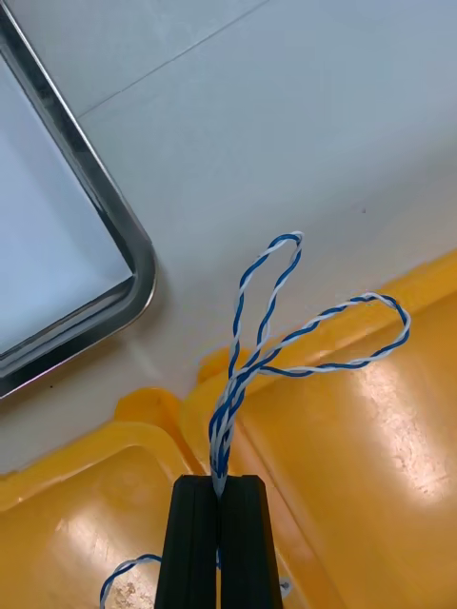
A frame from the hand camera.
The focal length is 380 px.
Q1. What distance is the spot at column 337, row 274 from the camera at? Report lengths in m.
A1. approximately 0.257 metres

Q2. In terms of distance from the camera, does the spot at column 83, row 593 exceed the spot at column 298, row 17?
A2. yep

Q3. What depth would a depth sensor at the camera report for the spot at column 323, row 18? Report lengths in m.
A3. approximately 0.226 metres

Q4. Determine whether the spot at column 291, row 33 or the spot at column 105, row 412 is closer to the camera.
A4. the spot at column 291, row 33

Q5. How far does the spot at column 207, row 397 lie from the point of view of this shot? Report lengths in m.
A5. approximately 0.199 metres

